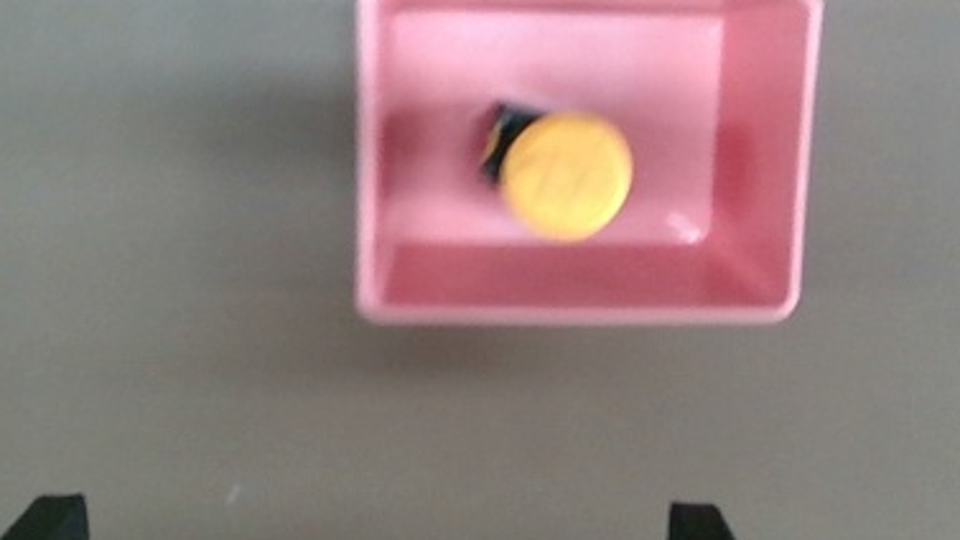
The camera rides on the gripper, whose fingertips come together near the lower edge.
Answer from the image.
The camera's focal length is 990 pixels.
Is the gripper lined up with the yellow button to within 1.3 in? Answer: Nope
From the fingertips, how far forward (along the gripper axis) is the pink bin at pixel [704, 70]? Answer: About 8.9 in
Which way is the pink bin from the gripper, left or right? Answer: Right
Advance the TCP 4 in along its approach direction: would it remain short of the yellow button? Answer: Yep
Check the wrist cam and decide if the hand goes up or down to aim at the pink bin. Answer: Up
